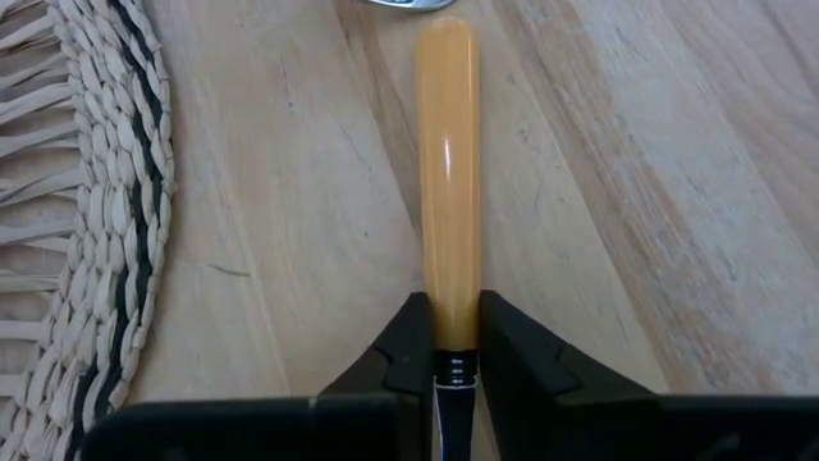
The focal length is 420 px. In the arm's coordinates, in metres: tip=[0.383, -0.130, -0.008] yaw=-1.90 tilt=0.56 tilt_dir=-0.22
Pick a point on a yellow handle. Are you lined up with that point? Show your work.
Yellow handle: at (448, 192)
Spot straight below the gripper: (451, 307)
Error right in the image ≈ 0.000 m
Error up in the image ≈ 0.028 m
Image right, in the arm's axes = (cos(yaw), sin(yaw)) = (cos(-1.90), sin(-1.90)) = (-0.323, -0.946)
Image up, in the arm's axes = (-sin(yaw), cos(yaw)) = (0.946, -0.323)
Move = error right × image right + error up × image up = 0.000 × (-0.323, -0.946) + 0.028 × (0.946, -0.323) = (0.026, -0.009) m
Goal = tip + move = (0.383, -0.130) + (0.026, -0.009) = (0.409, -0.139) m
Length of the move = √(0.026² + (-0.009)²) = 0.028 m
Lined up (within 0.02 m)? 0.028 ≥ 0.02, so no
